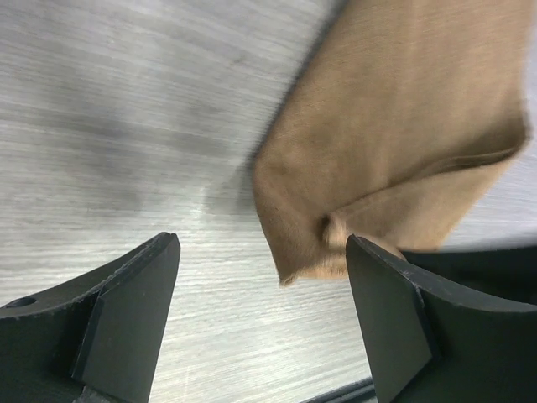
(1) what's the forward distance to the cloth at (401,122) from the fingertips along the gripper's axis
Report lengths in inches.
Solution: 4.7 in
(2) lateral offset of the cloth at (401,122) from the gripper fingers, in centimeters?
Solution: right 10.2 cm
